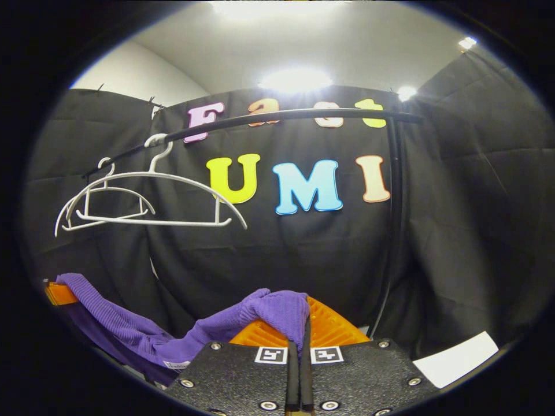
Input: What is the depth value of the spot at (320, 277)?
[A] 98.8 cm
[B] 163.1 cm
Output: [A] 98.8 cm
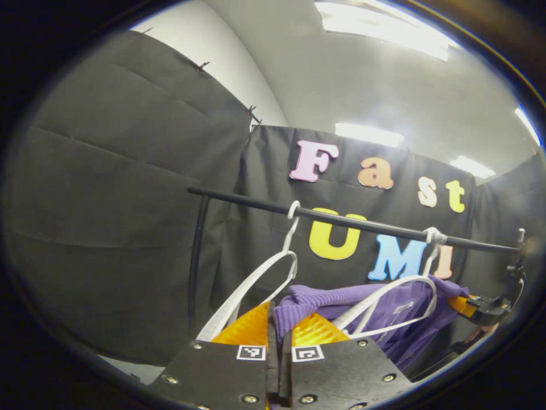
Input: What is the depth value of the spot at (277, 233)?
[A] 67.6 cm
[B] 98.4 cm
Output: [B] 98.4 cm
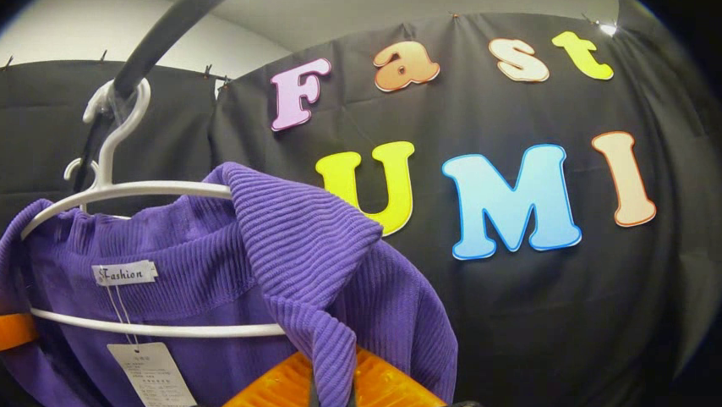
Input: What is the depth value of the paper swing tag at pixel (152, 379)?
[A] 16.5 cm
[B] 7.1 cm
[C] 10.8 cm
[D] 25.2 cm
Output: [C] 10.8 cm
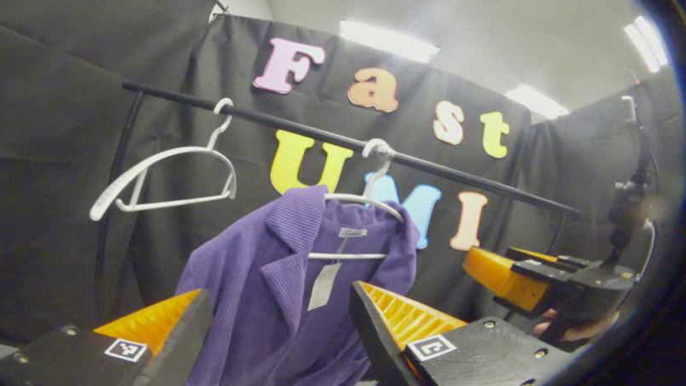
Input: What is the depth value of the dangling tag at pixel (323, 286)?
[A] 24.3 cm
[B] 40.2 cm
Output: [B] 40.2 cm
